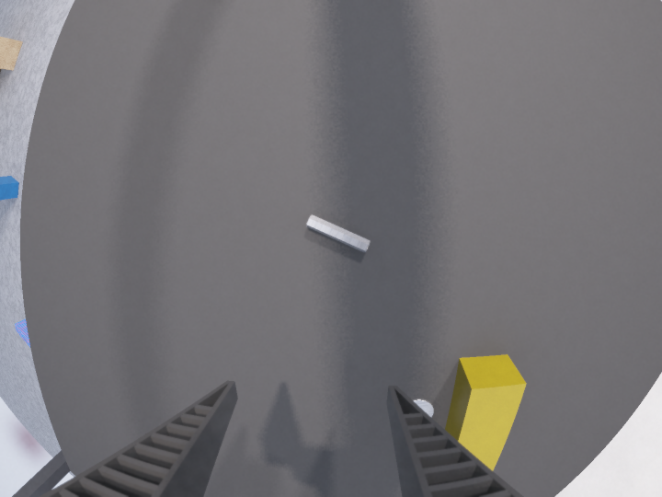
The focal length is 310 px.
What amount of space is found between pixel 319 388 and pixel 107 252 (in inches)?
8.02

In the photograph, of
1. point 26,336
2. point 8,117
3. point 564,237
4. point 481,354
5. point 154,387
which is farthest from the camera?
point 8,117

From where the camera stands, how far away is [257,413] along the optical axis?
218mm

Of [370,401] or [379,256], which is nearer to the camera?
[379,256]

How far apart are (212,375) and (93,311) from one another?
141mm

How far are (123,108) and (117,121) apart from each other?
0.45 inches

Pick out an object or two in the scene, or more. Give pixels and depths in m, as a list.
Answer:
- block (485, 405): 0.150 m

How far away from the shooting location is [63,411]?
299mm

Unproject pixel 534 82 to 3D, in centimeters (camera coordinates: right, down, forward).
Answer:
(12.4, -10.1, 13.9)

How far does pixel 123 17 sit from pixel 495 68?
0.288 meters

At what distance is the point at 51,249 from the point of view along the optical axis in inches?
8.86

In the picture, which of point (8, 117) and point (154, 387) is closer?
point (154, 387)

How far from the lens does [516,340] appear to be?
0.571ft

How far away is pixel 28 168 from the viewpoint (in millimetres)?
212

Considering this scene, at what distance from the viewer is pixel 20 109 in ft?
3.729

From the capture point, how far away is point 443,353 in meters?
0.183

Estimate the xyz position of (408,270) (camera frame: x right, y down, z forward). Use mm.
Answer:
(46, 13, 176)

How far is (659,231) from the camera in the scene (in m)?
0.138
